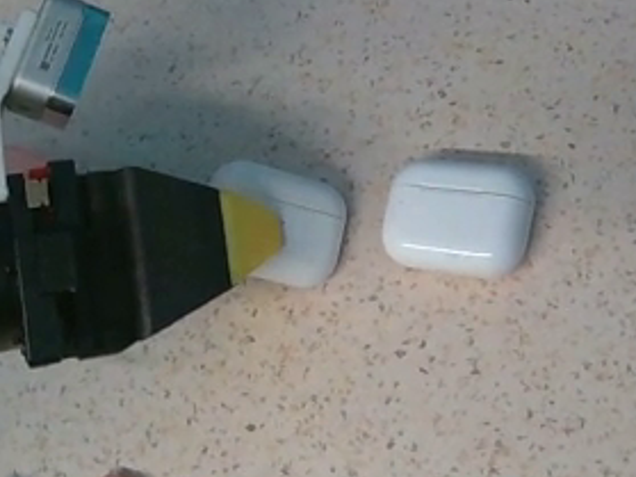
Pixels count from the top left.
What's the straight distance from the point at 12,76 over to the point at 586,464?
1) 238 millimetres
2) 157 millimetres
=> 1
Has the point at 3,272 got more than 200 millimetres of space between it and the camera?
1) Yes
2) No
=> 1
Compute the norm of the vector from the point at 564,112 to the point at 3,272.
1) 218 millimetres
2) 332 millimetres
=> 1
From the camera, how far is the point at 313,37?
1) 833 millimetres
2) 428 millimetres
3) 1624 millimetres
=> 2
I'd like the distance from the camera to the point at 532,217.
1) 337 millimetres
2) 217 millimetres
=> 1
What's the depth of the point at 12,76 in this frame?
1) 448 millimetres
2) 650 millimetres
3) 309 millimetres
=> 3
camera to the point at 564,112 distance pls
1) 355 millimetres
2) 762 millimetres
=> 1
